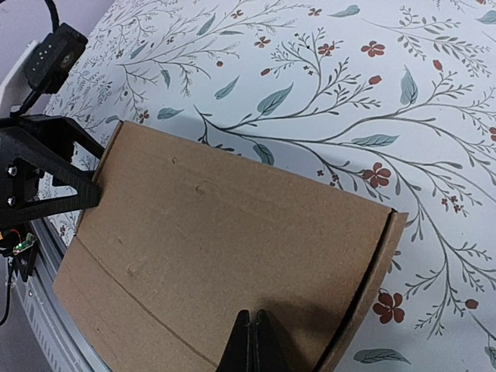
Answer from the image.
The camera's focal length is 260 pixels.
From the middle of the image, which direction, right or left, should a sideways sweep go so that it reaches the border having never met the white floral-printed table cover seen at (364,97)? left
If you ran np.flipud on the photo, which side would the white floral-printed table cover seen at (364,97) appear on, right or left? right
